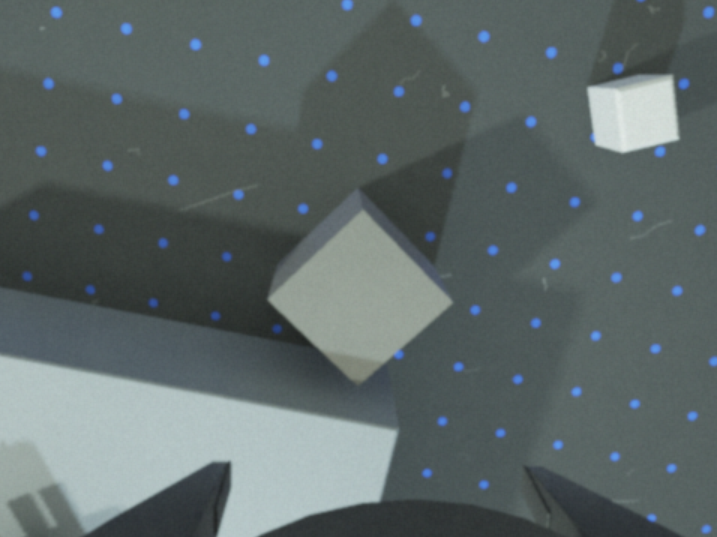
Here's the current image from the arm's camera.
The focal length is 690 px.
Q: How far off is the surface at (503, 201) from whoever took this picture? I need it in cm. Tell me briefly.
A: Estimated at 28.2 centimeters.
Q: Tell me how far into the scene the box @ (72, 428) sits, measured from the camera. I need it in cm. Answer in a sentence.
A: The camera is 23.9 centimeters from the box @ (72, 428).
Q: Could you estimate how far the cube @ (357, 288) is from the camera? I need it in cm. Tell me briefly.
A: Roughly 24.2 centimeters from the viewpoint.
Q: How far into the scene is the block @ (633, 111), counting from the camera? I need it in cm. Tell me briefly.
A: Estimated at 24.6 centimeters.
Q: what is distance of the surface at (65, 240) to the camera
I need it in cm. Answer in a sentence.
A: I'd estimate 28.0 centimeters.
